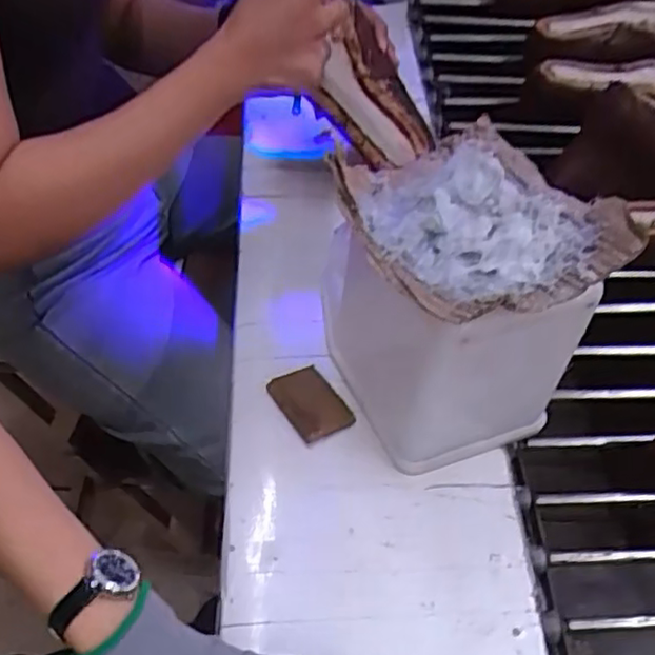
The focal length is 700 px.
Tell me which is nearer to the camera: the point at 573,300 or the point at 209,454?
the point at 573,300

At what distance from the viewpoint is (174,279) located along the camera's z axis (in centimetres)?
86.4

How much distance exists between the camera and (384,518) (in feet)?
1.741

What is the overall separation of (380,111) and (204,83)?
0.782ft

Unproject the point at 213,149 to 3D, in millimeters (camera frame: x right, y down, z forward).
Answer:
(-166, -242, 1070)

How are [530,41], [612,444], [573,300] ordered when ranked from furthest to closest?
[530,41] > [612,444] > [573,300]

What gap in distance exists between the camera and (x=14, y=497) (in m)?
0.365

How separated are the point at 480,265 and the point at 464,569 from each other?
0.727 ft

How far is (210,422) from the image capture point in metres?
0.742

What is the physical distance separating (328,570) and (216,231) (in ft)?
2.173

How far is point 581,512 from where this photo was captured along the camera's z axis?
61.2 cm

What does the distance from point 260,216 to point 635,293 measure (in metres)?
0.432

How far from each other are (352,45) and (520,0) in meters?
0.725

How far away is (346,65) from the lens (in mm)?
746

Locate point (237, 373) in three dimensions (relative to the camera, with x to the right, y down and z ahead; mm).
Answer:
(-83, 46, 640)

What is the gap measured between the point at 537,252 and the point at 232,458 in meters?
0.281

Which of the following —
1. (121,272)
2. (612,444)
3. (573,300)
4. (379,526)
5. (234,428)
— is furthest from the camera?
(121,272)

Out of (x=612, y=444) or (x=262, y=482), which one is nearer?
(x=262, y=482)

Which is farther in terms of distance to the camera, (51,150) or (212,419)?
(212,419)

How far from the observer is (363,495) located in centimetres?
54.4

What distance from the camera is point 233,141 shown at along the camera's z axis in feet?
3.550

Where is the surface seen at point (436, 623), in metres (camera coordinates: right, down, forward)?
(0.079, 0.215, 0.475)

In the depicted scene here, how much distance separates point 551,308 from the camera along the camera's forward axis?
46.3 cm
